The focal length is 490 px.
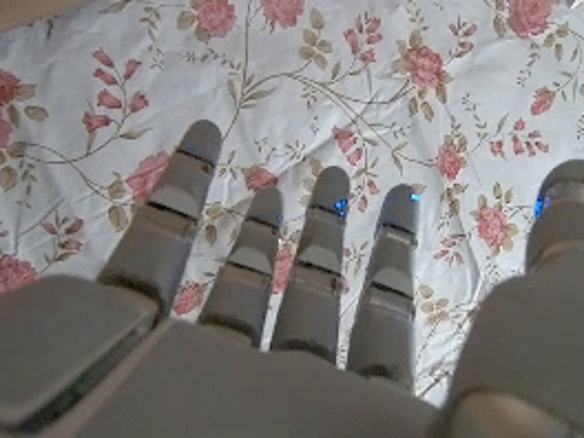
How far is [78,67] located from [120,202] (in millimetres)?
150

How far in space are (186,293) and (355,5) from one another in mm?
416

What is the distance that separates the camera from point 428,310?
0.715 m

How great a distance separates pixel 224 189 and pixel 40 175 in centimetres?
20.6

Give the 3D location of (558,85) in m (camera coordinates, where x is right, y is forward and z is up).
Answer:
(0.417, 0.728, 0.192)

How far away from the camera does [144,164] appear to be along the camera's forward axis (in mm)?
631

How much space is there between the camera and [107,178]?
0.622 metres

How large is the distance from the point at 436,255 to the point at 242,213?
29.0 centimetres

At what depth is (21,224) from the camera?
0.613 m

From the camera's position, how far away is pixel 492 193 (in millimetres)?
716

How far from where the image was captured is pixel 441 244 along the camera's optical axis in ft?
2.322

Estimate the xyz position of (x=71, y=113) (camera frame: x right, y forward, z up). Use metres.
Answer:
(-0.250, 0.613, 0.111)

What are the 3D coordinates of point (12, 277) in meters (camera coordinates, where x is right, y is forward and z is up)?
(-0.319, 0.613, -0.065)

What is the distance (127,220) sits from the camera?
2.064 feet

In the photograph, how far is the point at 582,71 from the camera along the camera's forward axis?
0.735 metres

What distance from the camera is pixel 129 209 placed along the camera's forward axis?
62.9 centimetres

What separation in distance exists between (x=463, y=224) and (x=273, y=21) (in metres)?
0.373

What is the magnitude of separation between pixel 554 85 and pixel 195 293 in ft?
1.980
